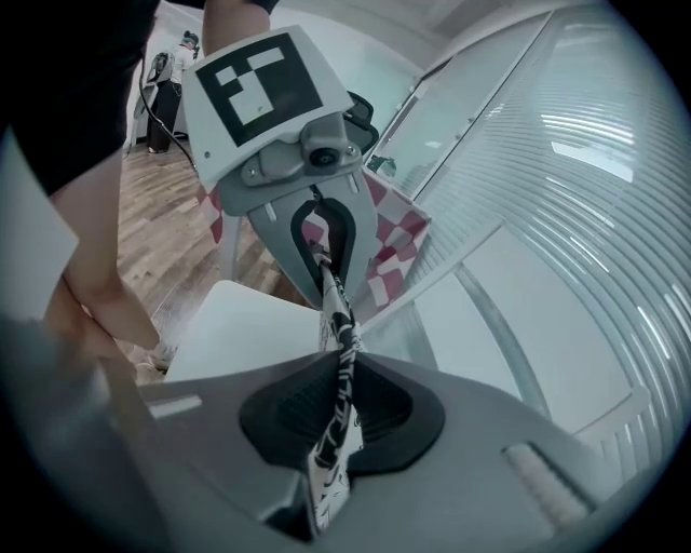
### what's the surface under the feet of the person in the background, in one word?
floor

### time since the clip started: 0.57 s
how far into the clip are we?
0.57 s in

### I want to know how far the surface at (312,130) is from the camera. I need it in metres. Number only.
0.067

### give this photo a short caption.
a fisheye view of two grey grippers holding a black and white patterned strip in a bright room.

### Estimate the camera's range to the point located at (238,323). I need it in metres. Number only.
0.287

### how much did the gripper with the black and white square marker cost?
can't tell from the photo, since nothing in it shows a price.

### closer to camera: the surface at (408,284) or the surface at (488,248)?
surface at (488,248)

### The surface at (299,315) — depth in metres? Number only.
0.374

